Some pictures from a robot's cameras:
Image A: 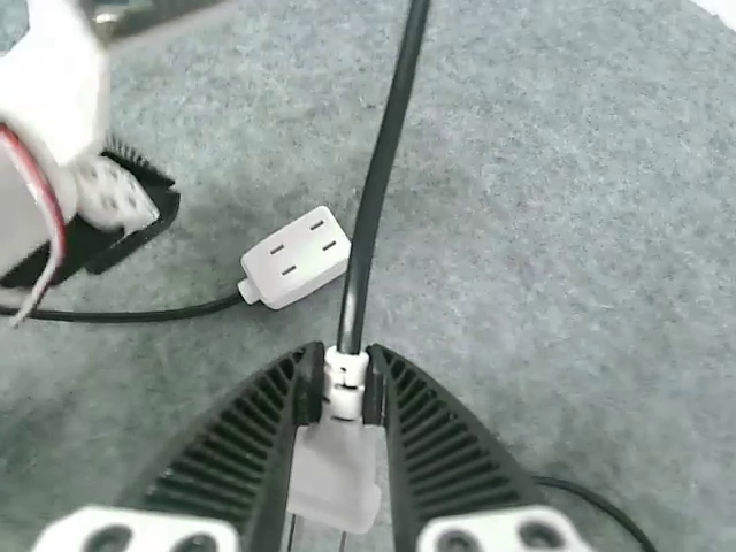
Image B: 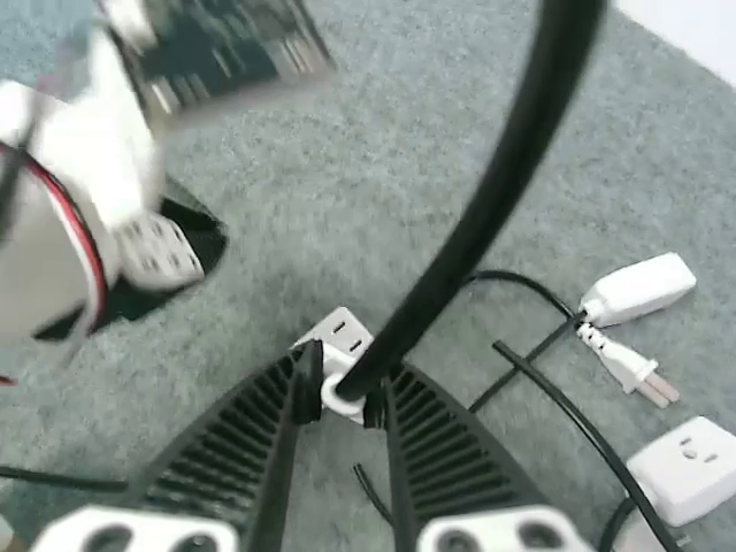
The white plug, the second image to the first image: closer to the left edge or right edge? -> Left edge.
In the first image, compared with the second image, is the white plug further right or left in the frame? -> Left.
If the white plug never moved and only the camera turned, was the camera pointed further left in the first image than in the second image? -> No.
